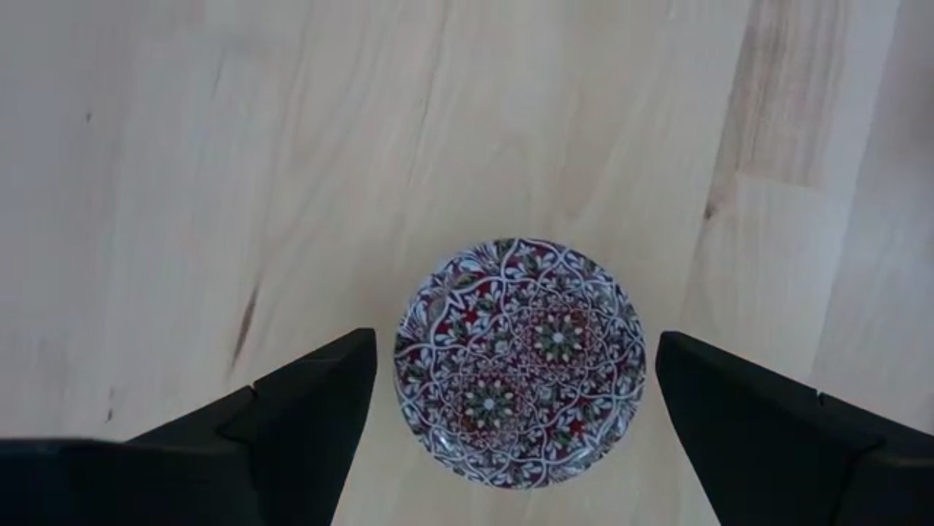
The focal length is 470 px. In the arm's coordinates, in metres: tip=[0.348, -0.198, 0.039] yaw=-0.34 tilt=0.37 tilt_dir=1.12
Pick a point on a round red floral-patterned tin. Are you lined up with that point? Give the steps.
Round red floral-patterned tin: pixel (520, 344)
Where the gripper would land: (515, 350)
Offset right in the picture ~ 0.000 m
Offset up in the picture ~ 0.002 m
Picture right, in the arm's axes = (cos(yaw), sin(yaw)) = (cos(-0.34), sin(-0.34)) = (0.943, -0.333)
Picture up, in the arm's axes = (-sin(yaw), cos(yaw)) = (0.333, 0.943)
Move = offset right * picture right + offset up * picture up = 0.000 * (0.943, -0.333) + 0.002 * (0.333, 0.943) = (0.001, 0.002) m
Target = tip + move = (0.348, -0.198) + (0.001, 0.002) = (0.349, -0.196) m
Length of the move = sqrt(0.001**2 + 0.002**2) = 0.002 m
Lined up (within 0.02 m)? 0.002 < 0.02, so yes
